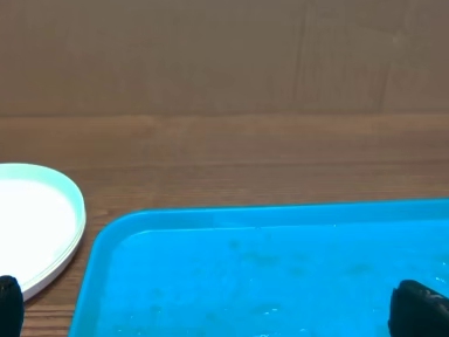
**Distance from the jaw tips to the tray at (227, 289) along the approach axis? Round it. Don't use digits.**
Six inches

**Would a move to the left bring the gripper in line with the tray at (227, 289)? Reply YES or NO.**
NO

